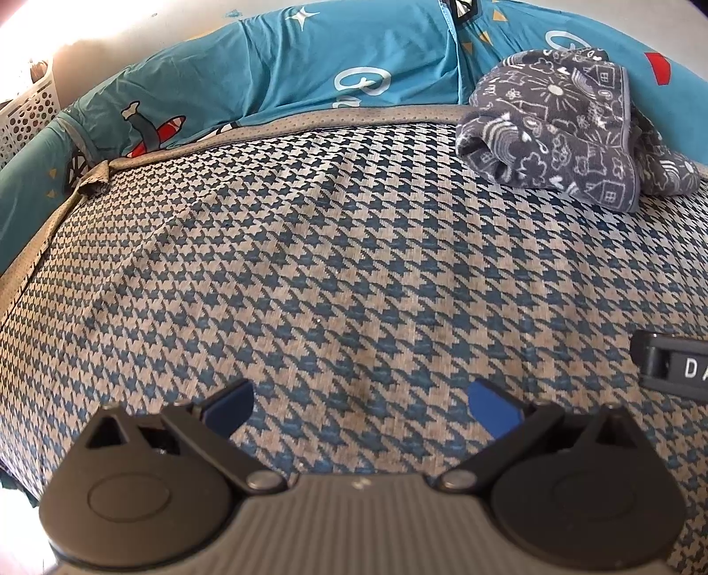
The estimated depth of the spot at pixel (472, 82) from the camera is 33.5 centimetres.
The spot at pixel (339, 90) is at a depth of 37.0 centimetres.
In this image, the depth of the spot at pixel (102, 231) is roughly 33.6 centimetres.
The distance from the camera to the spot at pixel (251, 282) minus the distance to the spot at pixel (598, 394) comes out to 8.4 centimetres.
A string stretched from the spot at pixel (339, 90) to the spot at pixel (575, 223) would measure 33.0 centimetres.
Measured from the camera, the spot at pixel (254, 109) is 40.3 centimetres away.
